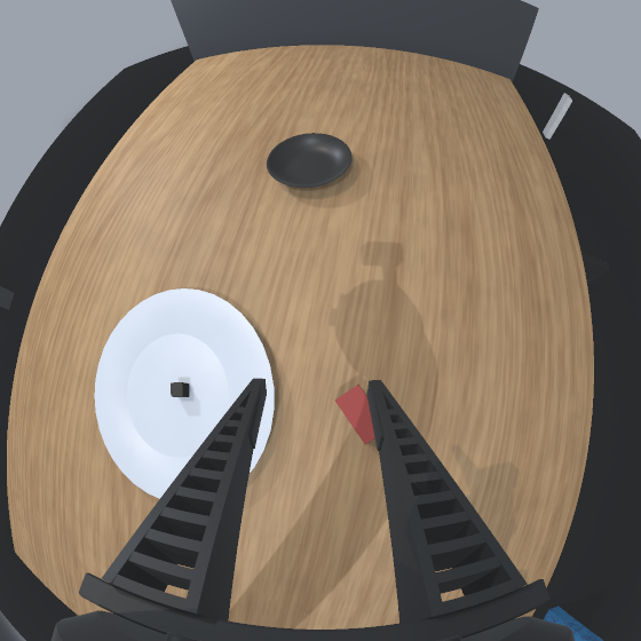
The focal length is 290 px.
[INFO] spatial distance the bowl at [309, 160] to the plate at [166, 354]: 0.351 m.
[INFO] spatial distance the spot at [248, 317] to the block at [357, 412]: 0.168 m.
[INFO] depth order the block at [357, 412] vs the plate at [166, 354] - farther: The plate.
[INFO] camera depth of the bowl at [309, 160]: 0.402 m.
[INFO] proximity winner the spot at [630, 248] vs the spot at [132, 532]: The spot at [132, 532].
